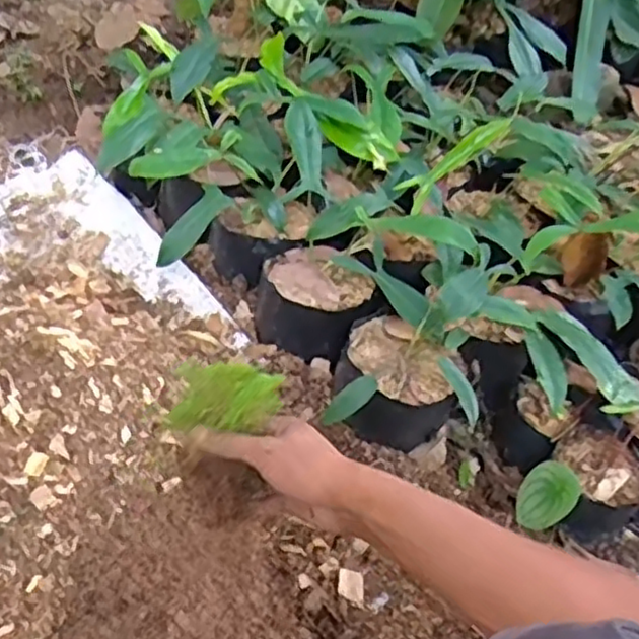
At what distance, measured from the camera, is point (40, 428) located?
2.232ft

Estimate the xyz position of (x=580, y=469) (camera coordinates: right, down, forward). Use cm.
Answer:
(32.2, 18.6, 88.6)

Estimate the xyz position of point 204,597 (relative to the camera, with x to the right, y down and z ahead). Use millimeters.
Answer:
(-114, 276, 687)

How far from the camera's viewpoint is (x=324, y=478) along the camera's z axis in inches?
20.94

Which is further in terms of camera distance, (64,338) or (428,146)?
(428,146)

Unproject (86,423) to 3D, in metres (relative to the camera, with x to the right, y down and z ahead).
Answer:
(-0.241, 0.108, 0.722)

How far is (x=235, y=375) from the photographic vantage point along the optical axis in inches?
23.19

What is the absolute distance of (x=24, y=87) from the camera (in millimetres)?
1331

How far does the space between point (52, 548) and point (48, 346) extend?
0.201 metres

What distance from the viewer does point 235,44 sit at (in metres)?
1.336

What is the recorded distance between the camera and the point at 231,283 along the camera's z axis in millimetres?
1068

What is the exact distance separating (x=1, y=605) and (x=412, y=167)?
2.577 ft

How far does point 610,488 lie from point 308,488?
1.605ft

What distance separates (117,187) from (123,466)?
62.8cm

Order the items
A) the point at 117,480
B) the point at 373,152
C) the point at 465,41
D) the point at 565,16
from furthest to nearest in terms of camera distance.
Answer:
1. the point at 565,16
2. the point at 465,41
3. the point at 373,152
4. the point at 117,480

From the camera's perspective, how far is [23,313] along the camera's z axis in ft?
2.602

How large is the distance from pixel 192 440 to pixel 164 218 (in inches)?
27.70

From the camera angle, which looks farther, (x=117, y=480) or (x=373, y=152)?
(x=373, y=152)

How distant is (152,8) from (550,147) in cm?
91.6

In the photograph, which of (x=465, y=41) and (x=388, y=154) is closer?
(x=388, y=154)

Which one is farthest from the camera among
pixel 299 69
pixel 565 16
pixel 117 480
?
pixel 565 16

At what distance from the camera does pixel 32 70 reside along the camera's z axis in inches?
52.59

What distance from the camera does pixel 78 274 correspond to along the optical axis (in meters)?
1.106
